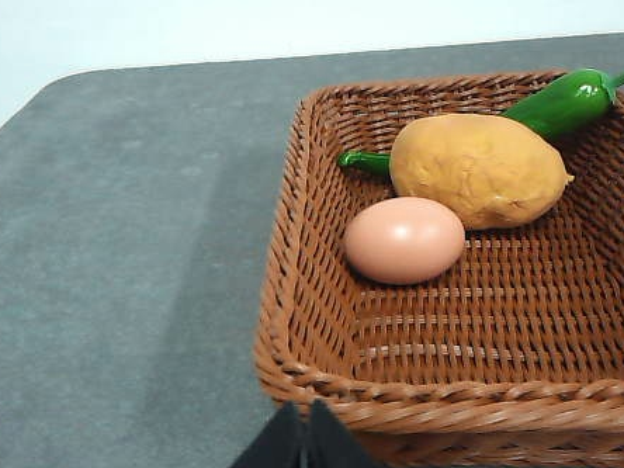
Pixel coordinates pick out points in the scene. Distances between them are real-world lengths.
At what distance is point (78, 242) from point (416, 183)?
0.213 m

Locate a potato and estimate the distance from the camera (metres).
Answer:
(478, 170), 0.327 metres

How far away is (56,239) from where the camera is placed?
0.404 m

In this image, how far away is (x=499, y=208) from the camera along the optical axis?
13.00 inches

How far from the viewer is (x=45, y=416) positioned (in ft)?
0.910

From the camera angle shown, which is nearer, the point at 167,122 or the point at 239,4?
the point at 167,122

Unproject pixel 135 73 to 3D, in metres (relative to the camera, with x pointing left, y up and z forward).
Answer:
(0.190, 0.173, 0.698)

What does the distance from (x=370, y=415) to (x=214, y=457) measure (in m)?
0.093

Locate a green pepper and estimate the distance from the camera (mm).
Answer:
(561, 99), 373 mm

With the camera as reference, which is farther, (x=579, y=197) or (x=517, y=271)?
(x=579, y=197)

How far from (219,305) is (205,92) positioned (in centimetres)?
34.7

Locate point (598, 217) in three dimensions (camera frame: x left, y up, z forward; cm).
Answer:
(-15.6, 0.9, 35.2)

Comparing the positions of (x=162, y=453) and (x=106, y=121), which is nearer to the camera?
(x=162, y=453)

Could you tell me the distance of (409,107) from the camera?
1.404 feet

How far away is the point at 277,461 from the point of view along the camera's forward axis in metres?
0.095

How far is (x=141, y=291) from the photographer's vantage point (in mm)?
352

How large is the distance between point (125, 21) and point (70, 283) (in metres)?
0.410

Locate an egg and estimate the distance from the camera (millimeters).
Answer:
[404,239], 303 millimeters

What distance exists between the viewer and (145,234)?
404mm

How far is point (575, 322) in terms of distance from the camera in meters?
0.294
